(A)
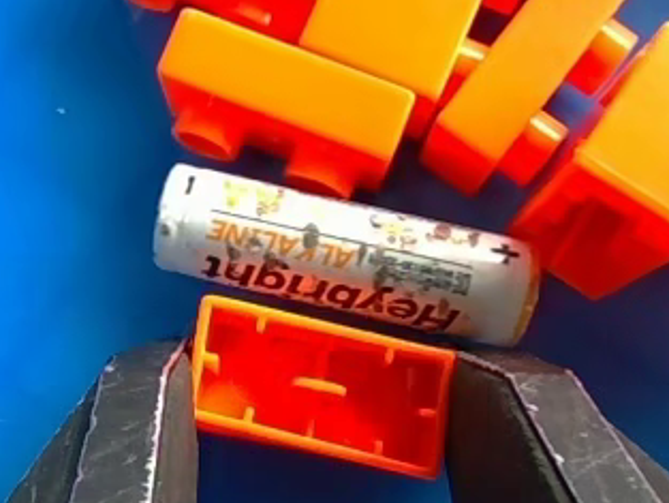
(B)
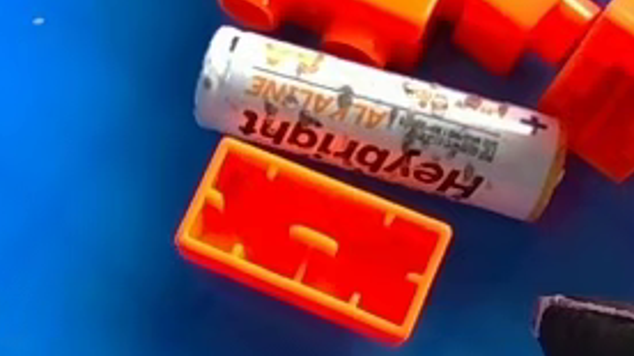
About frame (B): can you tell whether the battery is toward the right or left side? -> right
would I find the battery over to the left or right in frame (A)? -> left
